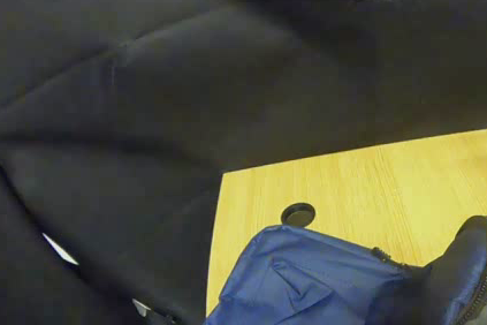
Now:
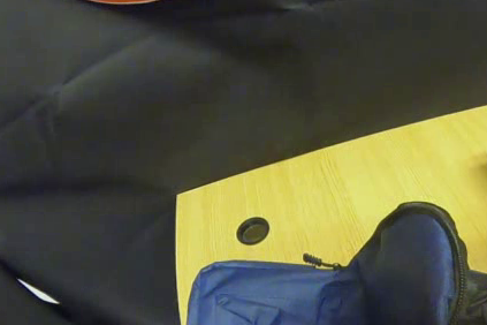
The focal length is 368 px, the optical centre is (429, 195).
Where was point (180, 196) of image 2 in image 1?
[226, 175]
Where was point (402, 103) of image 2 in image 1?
[462, 107]
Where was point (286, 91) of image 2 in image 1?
[352, 81]
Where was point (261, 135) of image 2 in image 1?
[320, 123]
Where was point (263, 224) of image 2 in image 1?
[309, 210]
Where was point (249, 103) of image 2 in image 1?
[314, 88]
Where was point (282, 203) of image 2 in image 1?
[331, 193]
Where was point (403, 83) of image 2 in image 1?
[466, 87]
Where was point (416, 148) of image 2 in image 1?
[471, 154]
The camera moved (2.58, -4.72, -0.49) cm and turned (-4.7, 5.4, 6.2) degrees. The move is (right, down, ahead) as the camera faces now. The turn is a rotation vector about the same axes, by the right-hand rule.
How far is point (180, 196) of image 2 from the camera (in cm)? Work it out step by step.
Same point in image 1: (226, 175)
Lens distortion: too large to triangulate
Depth ~ 57.8 cm
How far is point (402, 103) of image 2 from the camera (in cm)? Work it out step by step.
Same point in image 1: (462, 107)
Lens distortion: too large to triangulate
Depth ~ 63.1 cm
